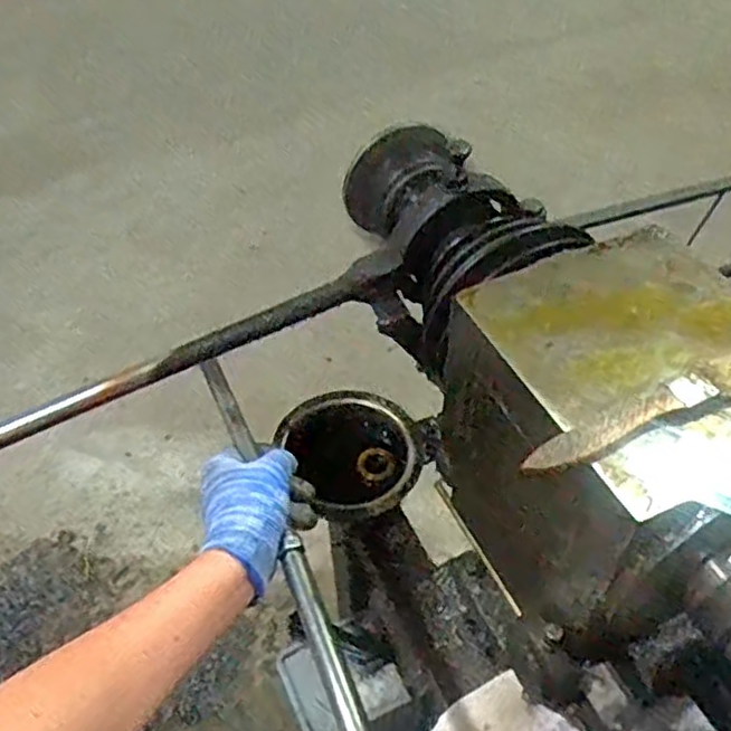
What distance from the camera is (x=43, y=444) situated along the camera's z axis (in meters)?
1.488

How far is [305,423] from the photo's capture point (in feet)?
2.240

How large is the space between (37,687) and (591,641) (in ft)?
1.048

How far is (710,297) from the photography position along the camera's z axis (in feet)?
1.438

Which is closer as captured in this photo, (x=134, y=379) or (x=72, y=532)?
(x=134, y=379)

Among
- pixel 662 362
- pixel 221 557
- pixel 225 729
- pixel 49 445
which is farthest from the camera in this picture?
pixel 49 445

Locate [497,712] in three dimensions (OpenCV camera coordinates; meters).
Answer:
(0.099, 0.258, 0.542)

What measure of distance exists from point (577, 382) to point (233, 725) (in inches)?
43.04

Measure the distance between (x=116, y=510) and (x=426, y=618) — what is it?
1138 mm

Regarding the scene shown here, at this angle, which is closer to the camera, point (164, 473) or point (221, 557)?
point (221, 557)

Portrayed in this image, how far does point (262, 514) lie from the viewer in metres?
0.487

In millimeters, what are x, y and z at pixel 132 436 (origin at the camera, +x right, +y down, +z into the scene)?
(-516, 157, 1614)

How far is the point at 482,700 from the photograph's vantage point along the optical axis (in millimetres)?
550

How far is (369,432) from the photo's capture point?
680 mm

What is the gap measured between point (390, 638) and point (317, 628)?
0.216 metres

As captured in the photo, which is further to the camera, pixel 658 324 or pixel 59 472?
pixel 59 472

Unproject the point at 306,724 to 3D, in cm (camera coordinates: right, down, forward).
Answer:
(-4.9, 30.3, 61.4)

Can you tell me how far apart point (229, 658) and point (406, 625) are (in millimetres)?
780

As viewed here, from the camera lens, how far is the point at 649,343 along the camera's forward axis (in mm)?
410

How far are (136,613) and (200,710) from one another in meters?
0.962

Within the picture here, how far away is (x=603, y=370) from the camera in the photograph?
0.401 meters

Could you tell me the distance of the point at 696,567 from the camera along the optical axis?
0.379 m

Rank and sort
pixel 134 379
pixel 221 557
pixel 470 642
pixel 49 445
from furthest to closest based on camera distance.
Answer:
pixel 49 445 > pixel 470 642 > pixel 134 379 > pixel 221 557
